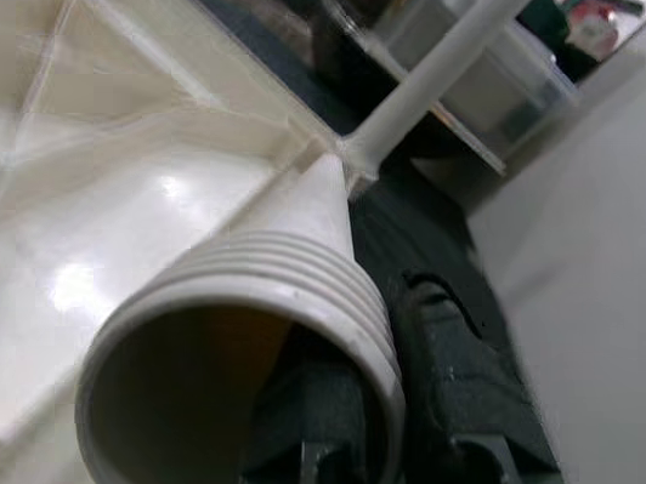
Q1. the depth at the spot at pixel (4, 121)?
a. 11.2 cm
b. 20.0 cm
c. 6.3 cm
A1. b. 20.0 cm

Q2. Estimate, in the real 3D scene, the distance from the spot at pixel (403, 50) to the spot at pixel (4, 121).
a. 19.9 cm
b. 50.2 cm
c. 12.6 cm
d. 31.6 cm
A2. b. 50.2 cm

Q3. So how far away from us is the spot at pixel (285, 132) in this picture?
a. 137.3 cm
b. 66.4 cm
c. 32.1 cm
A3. c. 32.1 cm

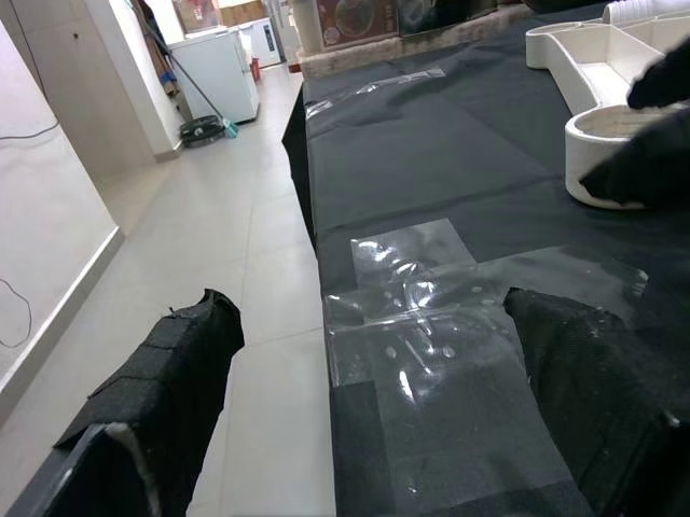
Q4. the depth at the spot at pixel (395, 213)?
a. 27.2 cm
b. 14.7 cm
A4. a. 27.2 cm

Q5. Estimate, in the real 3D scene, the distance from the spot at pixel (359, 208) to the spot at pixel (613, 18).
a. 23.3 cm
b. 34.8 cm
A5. b. 34.8 cm

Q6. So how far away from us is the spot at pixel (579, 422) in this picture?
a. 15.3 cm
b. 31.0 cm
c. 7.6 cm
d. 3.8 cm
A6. c. 7.6 cm

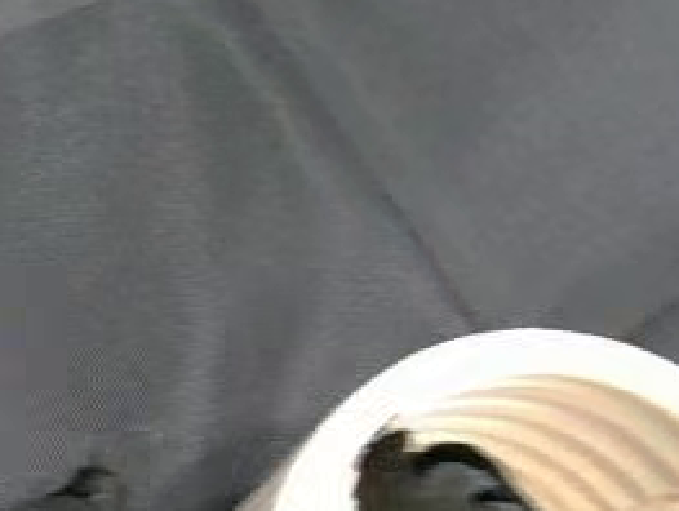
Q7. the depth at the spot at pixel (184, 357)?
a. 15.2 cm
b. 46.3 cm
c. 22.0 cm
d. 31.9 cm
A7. a. 15.2 cm

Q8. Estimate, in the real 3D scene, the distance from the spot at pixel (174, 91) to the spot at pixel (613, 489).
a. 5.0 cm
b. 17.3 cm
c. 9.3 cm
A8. c. 9.3 cm

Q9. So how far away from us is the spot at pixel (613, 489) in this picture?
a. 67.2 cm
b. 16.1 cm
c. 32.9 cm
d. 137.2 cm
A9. b. 16.1 cm

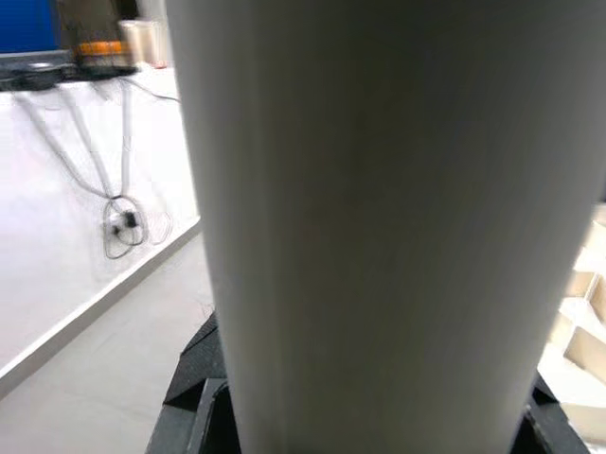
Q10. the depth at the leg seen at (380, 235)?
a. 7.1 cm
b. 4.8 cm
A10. a. 7.1 cm

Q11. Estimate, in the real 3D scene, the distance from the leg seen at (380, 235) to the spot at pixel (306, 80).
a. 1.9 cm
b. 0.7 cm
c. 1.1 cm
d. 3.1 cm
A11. d. 3.1 cm

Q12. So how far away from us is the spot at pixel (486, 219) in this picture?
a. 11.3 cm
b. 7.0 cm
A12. b. 7.0 cm

